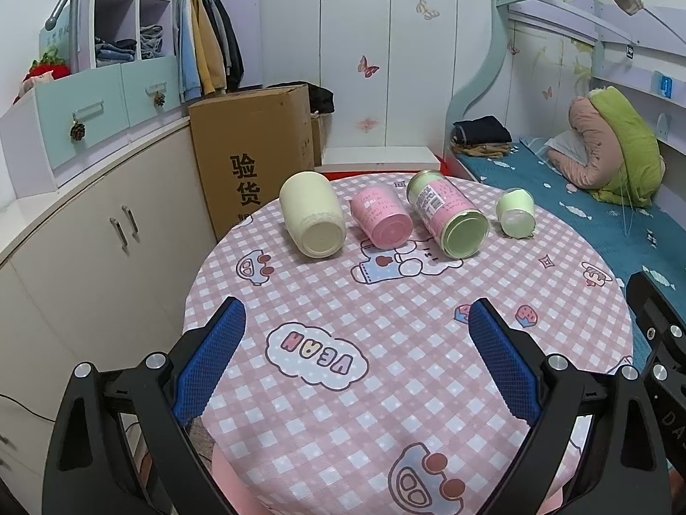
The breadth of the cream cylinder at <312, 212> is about 70 mm.
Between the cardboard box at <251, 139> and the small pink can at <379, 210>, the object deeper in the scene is the cardboard box.
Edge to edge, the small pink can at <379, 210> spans 59 mm.
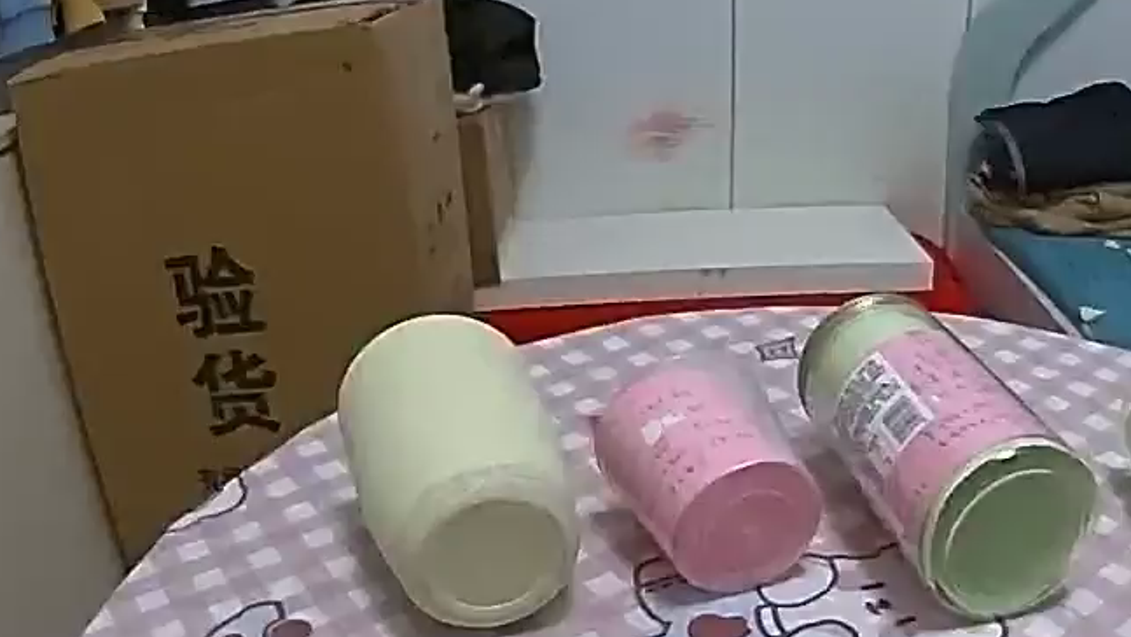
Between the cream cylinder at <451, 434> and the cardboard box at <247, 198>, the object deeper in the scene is the cardboard box.
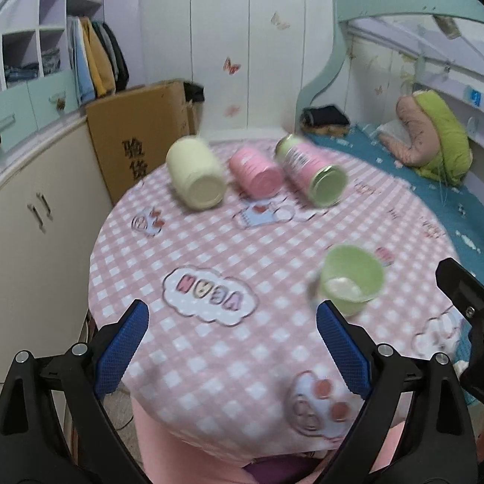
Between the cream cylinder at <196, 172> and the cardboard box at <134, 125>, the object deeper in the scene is the cardboard box.
